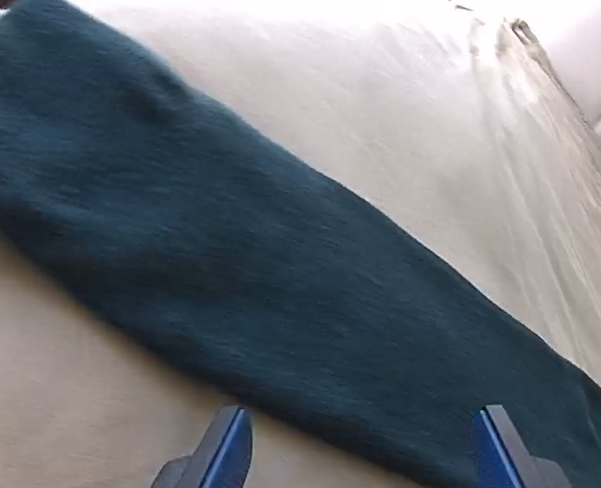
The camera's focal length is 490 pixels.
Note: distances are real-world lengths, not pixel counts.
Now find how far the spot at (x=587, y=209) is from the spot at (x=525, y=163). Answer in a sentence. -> I'd say 35.4cm.
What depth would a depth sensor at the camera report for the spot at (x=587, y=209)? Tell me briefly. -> 78.8cm or so.
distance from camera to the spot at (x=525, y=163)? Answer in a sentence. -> I'd say 54.6cm.
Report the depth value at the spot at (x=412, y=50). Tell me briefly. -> 47.8cm.
